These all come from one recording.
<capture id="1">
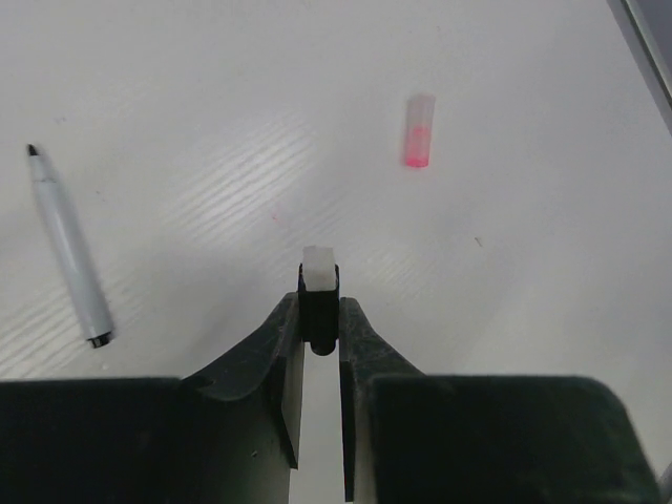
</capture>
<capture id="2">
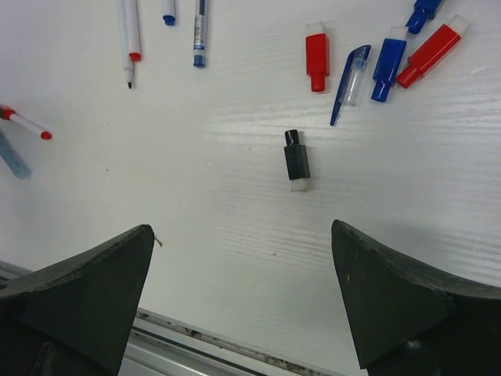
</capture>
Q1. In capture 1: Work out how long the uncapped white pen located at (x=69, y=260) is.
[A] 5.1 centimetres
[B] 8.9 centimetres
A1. B

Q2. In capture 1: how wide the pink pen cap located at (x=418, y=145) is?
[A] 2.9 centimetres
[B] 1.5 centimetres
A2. B

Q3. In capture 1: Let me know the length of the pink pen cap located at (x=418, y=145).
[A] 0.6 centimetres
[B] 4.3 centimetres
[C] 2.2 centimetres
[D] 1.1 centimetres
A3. B

